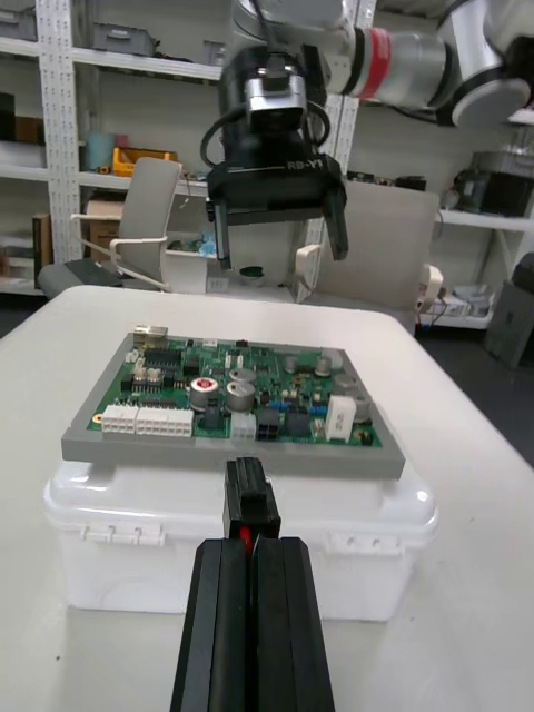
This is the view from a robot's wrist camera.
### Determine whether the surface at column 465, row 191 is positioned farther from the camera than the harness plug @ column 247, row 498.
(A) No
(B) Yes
B

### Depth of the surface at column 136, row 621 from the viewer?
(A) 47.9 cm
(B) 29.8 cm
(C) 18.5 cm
B

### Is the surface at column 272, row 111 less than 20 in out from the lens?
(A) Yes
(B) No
A

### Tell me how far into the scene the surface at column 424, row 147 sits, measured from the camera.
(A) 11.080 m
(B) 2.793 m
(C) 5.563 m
B

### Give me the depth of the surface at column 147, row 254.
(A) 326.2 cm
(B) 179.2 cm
B

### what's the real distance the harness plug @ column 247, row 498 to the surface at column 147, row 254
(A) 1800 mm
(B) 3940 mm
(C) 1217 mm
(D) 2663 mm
A

